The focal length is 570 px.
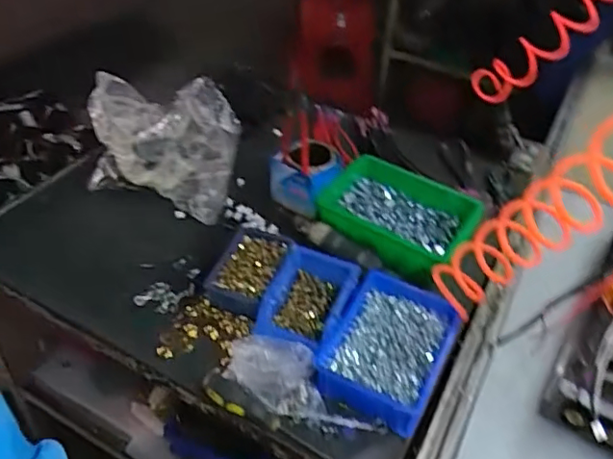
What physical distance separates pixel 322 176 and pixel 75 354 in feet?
2.103

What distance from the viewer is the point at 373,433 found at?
0.733 m

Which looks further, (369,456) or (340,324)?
(340,324)

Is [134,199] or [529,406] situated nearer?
[529,406]

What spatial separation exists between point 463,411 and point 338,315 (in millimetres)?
218

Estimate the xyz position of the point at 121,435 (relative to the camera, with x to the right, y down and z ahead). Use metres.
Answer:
(-0.351, 0.391, 1.097)

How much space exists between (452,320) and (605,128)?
38.1cm

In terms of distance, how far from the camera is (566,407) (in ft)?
2.416

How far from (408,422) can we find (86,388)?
0.763m

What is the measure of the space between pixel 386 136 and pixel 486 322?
501 mm

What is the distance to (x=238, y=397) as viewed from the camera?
73.8 cm

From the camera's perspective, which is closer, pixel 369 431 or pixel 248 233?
pixel 369 431

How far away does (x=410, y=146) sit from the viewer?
1253 millimetres

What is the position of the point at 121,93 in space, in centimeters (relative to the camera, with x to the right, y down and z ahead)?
(-33.8, -24.8, 105.0)

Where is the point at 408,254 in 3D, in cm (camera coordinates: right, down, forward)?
(17.1, 4.2, 95.6)

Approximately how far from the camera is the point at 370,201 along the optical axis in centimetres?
103.8

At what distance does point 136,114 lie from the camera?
107.2 cm

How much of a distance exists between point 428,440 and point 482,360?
6.09 inches

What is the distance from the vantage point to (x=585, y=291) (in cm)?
76.2

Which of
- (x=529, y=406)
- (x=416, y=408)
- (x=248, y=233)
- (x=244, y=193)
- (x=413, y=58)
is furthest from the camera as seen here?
(x=413, y=58)

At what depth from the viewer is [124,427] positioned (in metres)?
1.106

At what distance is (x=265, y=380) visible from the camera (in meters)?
0.756

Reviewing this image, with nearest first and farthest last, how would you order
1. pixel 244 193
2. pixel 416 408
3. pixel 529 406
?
pixel 416 408
pixel 529 406
pixel 244 193
